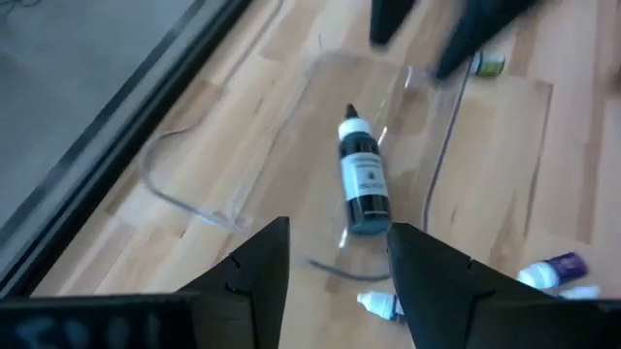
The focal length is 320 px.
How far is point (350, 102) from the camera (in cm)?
32.2
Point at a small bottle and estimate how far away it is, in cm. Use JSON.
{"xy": [557, 270], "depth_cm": 21.6}
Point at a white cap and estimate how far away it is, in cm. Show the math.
Location: (354, 125)
Opposite edges: (338, 130), (367, 124)
Size in pixels = √((367 - 338)² + (130 - 124)²) = 30 px
True size ≈ 2.6 cm
Distance = focal length · true size / size in pixels = 320 · 2.6 / 30 = 27.7 cm
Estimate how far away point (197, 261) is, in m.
0.27
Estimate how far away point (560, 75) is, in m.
0.31
